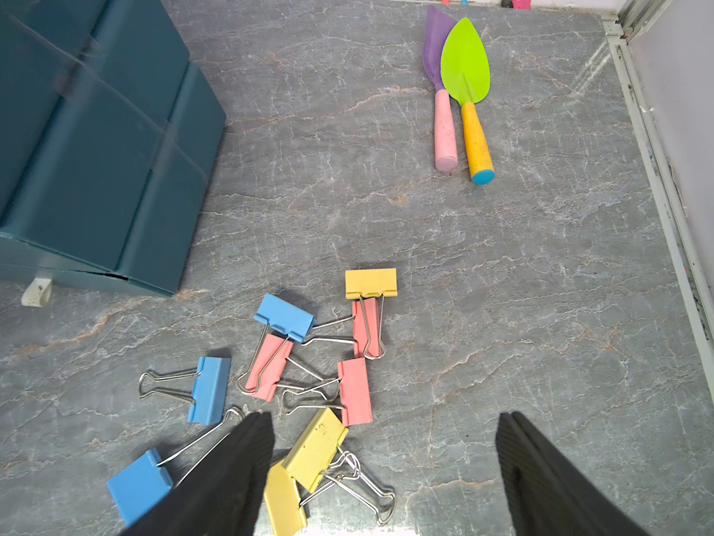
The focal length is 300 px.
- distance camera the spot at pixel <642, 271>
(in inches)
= 12.2
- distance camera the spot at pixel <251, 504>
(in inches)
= 3.6
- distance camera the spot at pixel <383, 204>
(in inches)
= 13.3
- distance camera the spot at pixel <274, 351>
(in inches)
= 11.2
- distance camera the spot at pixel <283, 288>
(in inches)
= 12.4
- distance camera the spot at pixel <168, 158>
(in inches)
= 11.6
